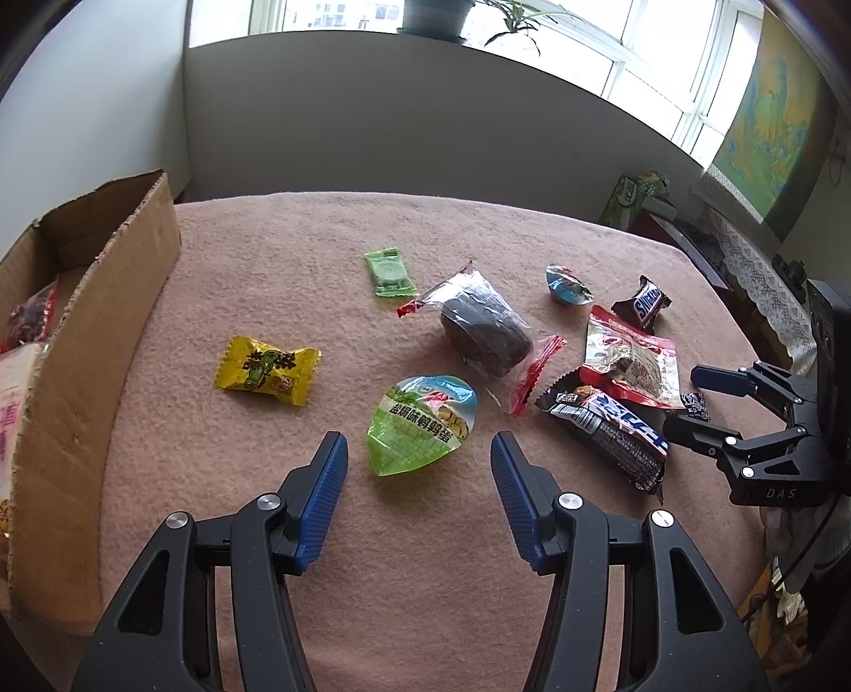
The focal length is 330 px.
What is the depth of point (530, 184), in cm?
72.0
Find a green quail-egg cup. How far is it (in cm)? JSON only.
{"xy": [419, 422], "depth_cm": 12.4}
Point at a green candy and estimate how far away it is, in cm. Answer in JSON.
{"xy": [389, 273], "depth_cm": 19.4}
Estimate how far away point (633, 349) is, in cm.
17.7
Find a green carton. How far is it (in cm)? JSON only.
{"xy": [635, 194], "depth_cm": 68.4}
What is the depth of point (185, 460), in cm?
10.6
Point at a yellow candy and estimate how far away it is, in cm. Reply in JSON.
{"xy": [267, 369], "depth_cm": 13.4}
